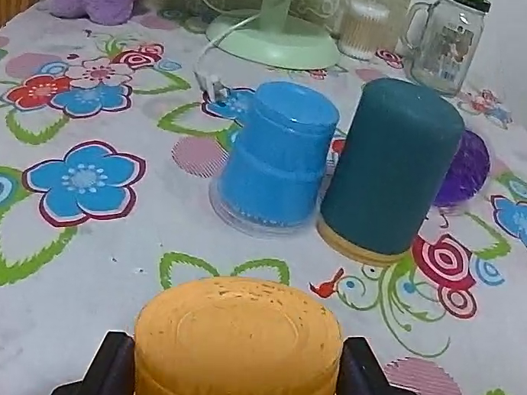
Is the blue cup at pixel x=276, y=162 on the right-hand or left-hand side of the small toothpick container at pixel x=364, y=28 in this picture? left
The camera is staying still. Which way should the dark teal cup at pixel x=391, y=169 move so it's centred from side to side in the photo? left
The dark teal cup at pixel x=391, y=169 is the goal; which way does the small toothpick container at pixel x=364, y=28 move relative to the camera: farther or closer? closer
